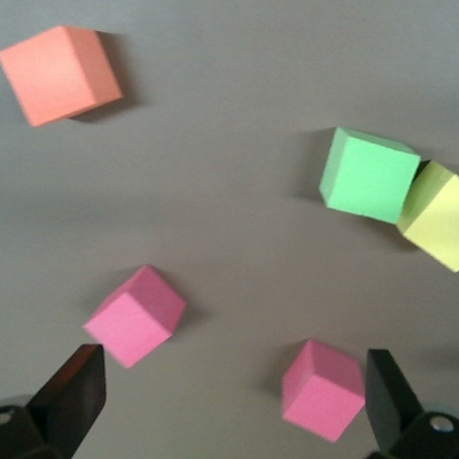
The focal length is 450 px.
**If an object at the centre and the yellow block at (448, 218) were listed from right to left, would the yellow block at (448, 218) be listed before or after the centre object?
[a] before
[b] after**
[a] before

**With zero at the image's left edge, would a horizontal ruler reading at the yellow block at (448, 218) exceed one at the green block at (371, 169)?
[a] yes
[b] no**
[a] yes

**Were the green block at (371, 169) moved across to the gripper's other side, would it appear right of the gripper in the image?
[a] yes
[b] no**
[b] no

